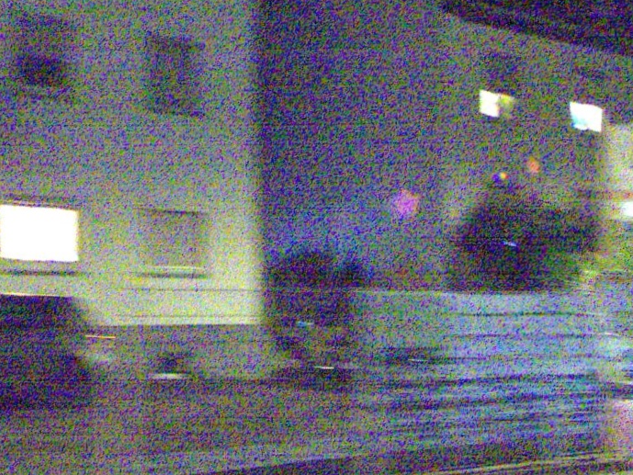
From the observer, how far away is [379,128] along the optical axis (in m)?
22.3

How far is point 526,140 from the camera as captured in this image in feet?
75.1

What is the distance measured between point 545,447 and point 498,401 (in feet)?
2.27

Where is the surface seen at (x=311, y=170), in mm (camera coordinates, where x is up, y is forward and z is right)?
(1649, 24114, -213)

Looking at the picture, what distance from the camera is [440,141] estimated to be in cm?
2098

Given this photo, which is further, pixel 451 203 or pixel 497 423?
pixel 451 203

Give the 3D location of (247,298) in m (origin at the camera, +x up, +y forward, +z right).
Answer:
(-1.10, 17.22, -1.32)

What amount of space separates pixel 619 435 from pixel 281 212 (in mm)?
15796

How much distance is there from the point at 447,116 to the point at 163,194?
768 cm

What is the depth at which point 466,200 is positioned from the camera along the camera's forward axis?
2136 centimetres

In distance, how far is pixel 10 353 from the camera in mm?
10841

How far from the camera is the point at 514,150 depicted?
2261cm

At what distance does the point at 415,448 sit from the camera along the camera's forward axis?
8.77 meters

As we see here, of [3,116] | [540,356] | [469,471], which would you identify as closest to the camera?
[469,471]

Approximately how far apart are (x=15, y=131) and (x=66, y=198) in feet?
4.64

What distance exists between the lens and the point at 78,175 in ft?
49.3

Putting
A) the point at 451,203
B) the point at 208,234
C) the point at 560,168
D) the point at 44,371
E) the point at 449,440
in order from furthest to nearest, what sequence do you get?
the point at 560,168 > the point at 451,203 > the point at 208,234 > the point at 44,371 > the point at 449,440

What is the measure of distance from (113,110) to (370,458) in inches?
364

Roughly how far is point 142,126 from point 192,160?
118cm

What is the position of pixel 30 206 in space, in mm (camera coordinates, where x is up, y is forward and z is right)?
(538, 14544, -4716)

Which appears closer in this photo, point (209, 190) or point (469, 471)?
point (469, 471)

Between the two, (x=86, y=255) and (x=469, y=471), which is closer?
(x=469, y=471)

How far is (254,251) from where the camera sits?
1745 cm
